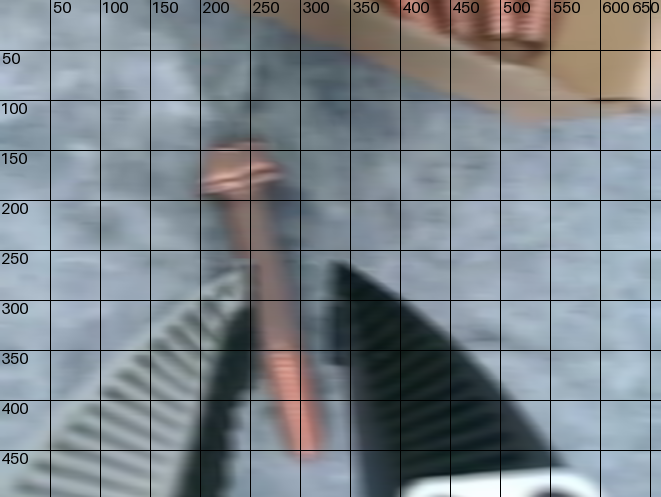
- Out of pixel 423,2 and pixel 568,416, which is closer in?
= pixel 423,2
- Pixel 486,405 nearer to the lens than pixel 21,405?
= Yes
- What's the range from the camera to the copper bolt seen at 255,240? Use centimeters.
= 13.7
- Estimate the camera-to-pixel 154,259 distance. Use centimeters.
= 13.6
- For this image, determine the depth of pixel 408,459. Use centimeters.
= 8.5
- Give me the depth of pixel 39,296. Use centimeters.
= 13.2
